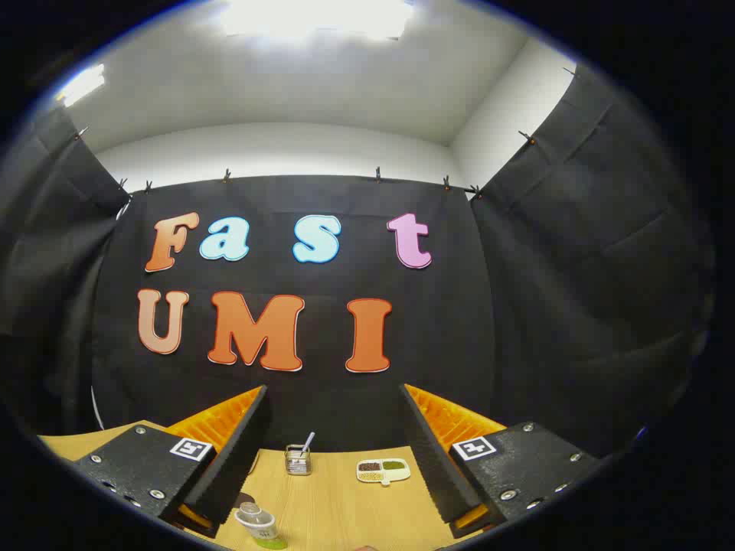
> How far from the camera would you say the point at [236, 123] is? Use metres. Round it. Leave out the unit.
1.59
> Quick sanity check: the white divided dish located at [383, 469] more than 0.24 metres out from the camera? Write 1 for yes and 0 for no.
1
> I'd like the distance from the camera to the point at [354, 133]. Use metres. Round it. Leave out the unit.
1.80
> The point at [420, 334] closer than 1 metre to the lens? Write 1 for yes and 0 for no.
1
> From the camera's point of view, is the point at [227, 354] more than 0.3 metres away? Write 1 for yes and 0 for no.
1
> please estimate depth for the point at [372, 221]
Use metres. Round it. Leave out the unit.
0.96
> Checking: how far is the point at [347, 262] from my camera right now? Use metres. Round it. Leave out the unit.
0.87
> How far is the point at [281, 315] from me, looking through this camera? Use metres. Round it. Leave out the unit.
0.75
